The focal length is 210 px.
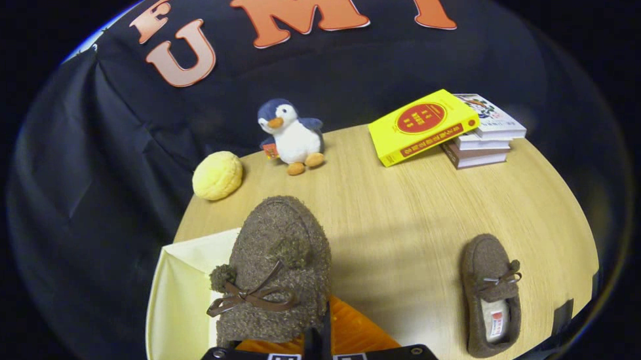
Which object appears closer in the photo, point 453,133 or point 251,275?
point 251,275

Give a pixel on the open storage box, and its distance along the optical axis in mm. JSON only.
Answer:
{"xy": [179, 306], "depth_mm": 251}

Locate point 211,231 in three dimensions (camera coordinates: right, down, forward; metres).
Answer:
(-0.299, 0.152, 0.518)

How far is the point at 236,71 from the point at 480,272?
857 millimetres

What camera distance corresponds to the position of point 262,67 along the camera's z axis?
23.64 inches

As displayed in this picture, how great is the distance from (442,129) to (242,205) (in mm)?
531

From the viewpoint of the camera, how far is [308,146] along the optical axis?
0.546 m

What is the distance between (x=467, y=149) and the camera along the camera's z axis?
0.400 metres

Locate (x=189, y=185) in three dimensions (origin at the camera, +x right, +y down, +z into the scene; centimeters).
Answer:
(-67.6, 0.9, 97.4)

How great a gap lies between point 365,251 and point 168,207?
97.9cm

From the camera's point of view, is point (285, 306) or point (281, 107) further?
point (281, 107)

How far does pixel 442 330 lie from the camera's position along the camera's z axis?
199 mm

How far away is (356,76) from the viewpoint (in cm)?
60.1

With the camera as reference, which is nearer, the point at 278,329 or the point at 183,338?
the point at 278,329

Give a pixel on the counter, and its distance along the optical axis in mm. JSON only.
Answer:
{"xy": [402, 215], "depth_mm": 379}

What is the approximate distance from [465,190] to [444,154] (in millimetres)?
133

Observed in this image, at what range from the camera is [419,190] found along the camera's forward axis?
408 mm

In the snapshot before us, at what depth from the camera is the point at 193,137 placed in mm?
838

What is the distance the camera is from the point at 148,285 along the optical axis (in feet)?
2.001
